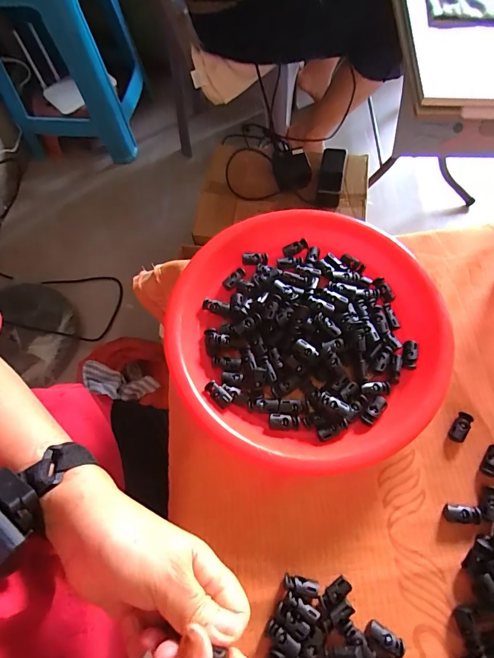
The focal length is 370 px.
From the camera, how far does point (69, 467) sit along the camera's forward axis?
0.853 feet

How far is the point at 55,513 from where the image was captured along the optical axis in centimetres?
24.3

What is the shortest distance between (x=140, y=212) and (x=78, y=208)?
198 millimetres

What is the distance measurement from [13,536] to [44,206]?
1203 mm

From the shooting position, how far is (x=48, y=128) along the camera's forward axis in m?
1.091

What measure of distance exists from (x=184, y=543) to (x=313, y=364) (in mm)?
176

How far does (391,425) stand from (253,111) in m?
1.094

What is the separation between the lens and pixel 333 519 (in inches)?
12.30

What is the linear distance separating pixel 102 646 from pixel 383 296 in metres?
0.380

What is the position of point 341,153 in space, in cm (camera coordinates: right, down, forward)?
(21.6, -40.1, 84.9)

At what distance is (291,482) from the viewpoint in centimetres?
30.6

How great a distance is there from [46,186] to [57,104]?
0.775ft

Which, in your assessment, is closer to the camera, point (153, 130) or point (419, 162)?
point (419, 162)

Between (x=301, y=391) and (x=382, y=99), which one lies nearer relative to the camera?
(x=301, y=391)

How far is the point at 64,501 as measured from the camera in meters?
0.244

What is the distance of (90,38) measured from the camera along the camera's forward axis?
0.940 metres

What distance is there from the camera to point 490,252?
42.0cm

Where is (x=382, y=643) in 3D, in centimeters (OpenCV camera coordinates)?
(10.0, 23.2, 27.4)

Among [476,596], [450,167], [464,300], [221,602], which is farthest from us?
[450,167]

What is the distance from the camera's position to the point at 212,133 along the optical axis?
4.010 ft

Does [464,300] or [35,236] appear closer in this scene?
[464,300]

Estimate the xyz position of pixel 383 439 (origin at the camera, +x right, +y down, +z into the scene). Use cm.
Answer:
(11.5, 9.3, 31.1)

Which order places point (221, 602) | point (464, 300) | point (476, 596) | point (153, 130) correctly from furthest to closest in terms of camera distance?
point (153, 130) > point (464, 300) > point (476, 596) > point (221, 602)
